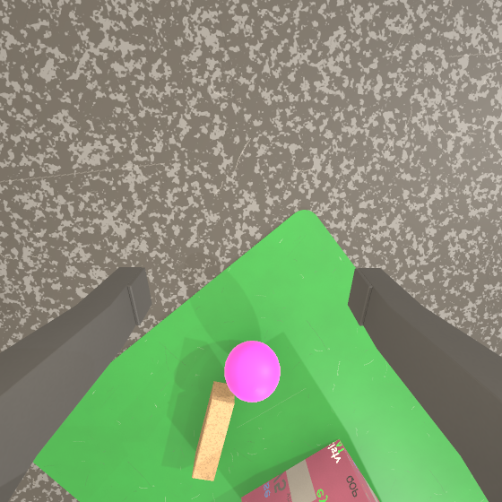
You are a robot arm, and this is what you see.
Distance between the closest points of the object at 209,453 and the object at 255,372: 0.009 metres
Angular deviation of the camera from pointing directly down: 9 deg
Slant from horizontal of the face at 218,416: 0 deg
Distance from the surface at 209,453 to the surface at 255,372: 0.088 metres
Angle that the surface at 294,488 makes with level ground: 90 deg
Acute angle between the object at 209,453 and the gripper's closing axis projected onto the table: 76 deg
